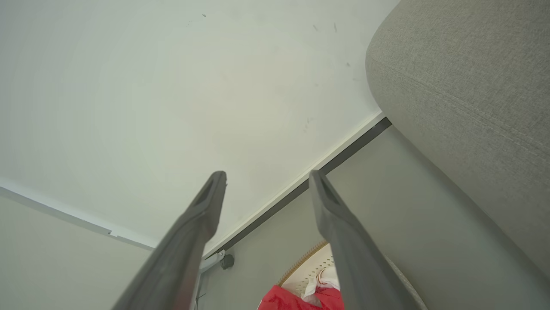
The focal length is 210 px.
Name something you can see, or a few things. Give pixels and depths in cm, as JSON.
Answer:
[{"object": "clothing", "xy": [296, 299], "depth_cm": 48.6}]

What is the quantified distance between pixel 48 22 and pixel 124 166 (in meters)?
0.427

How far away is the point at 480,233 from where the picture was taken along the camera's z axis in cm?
37.7

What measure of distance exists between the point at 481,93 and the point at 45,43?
0.832 meters

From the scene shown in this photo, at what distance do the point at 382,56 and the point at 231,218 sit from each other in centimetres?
78.7

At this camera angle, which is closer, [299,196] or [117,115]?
[117,115]

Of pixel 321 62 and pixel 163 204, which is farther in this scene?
pixel 163 204

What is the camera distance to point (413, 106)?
0.286m

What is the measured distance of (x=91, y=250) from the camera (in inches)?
31.14

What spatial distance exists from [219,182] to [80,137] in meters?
0.797

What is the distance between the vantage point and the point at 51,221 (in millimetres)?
742

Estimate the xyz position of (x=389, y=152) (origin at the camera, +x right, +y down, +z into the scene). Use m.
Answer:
(0.334, -0.056, 0.613)

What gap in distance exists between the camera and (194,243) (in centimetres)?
7.5

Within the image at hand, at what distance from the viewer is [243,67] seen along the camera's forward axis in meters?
0.535

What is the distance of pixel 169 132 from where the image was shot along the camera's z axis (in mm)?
645

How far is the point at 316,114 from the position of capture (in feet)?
2.032

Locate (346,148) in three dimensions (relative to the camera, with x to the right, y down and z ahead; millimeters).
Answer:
(231, -74, 685)

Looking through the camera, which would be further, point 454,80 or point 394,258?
point 394,258
